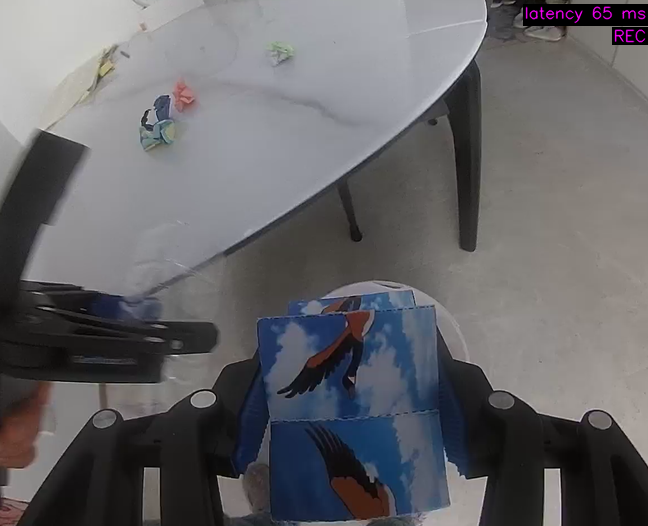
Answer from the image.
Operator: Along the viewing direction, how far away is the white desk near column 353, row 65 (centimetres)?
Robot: About 36.8 centimeters.
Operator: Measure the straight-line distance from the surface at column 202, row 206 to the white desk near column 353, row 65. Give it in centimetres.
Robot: About 24.1 centimeters.
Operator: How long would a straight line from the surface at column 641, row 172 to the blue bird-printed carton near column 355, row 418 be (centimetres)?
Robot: About 151.9 centimeters.
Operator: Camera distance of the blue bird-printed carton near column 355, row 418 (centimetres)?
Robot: About 9.2 centimeters.
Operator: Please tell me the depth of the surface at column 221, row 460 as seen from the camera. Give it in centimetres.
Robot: About 6.5 centimeters.
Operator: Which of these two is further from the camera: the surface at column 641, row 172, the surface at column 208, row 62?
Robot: The surface at column 641, row 172.
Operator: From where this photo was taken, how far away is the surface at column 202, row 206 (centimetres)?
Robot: About 32.0 centimeters.
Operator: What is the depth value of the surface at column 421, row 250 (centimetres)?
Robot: About 103.5 centimeters.
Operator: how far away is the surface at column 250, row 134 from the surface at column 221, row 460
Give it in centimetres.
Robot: About 34.5 centimeters.
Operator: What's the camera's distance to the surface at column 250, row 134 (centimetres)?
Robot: About 35.2 centimeters.
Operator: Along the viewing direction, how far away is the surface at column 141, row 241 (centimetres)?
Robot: About 32.4 centimeters.
